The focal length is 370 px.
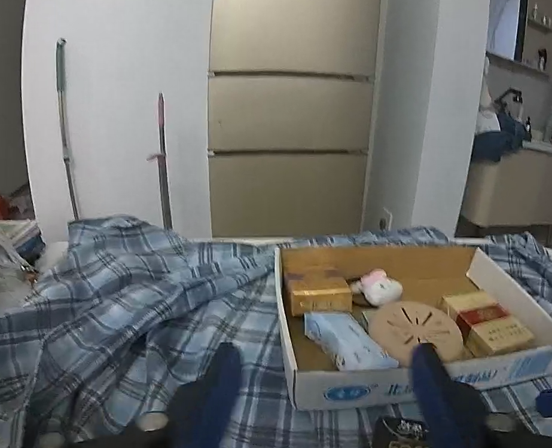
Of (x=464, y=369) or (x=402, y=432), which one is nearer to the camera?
(x=402, y=432)

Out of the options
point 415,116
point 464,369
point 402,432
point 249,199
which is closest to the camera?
point 402,432

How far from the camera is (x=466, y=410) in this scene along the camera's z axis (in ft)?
0.234

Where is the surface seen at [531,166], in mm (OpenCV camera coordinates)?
(1121, -282, 1339)

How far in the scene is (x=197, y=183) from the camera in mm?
1642

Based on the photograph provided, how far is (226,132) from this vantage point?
109.5 centimetres

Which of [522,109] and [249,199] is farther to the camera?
[522,109]

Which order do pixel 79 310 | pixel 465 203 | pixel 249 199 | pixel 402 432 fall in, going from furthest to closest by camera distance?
pixel 465 203 → pixel 249 199 → pixel 79 310 → pixel 402 432

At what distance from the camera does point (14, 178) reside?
2.962m

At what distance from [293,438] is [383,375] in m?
0.072

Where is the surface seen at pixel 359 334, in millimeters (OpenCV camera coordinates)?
(62, 83, 261)

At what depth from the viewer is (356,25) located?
3.313ft

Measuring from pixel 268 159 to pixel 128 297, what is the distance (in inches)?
34.45

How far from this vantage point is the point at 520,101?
1507mm

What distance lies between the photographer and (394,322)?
283 mm

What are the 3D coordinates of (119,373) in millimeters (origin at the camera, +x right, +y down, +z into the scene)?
(-123, 110, 247)

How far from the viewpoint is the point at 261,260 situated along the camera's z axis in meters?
0.420

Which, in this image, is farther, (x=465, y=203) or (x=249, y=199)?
(x=465, y=203)

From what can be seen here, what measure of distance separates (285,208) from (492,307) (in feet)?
3.078

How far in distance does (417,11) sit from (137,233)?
1.385 meters

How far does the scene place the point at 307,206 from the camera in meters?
1.223

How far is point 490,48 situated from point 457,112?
2.905 feet

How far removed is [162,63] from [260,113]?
0.654 m
